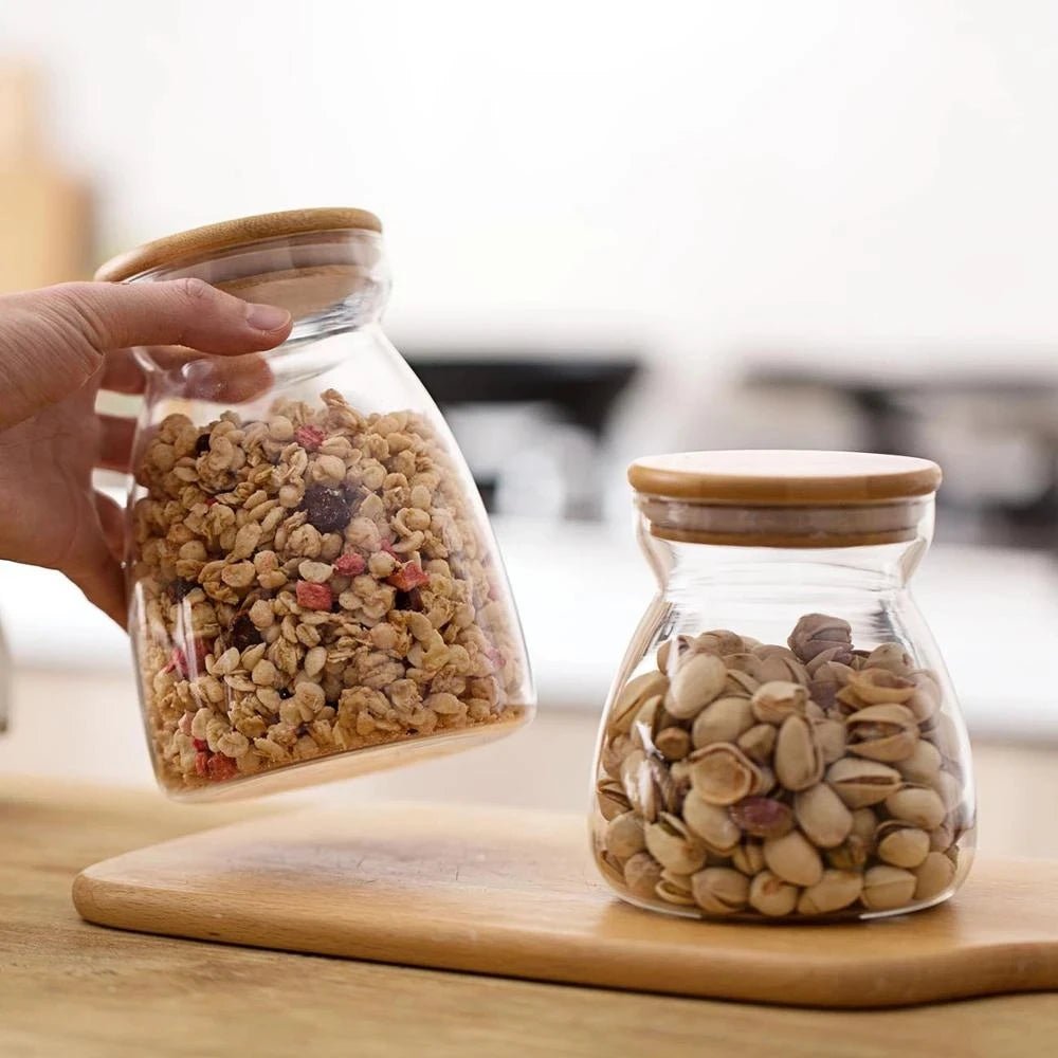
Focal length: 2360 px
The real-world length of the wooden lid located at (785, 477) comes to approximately 0.08m.
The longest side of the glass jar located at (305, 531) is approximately 0.17m.
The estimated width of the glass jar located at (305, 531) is 0.10m.
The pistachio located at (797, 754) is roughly 0.01m across.
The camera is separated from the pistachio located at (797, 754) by 0.60m.
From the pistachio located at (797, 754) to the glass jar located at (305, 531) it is 0.16m.
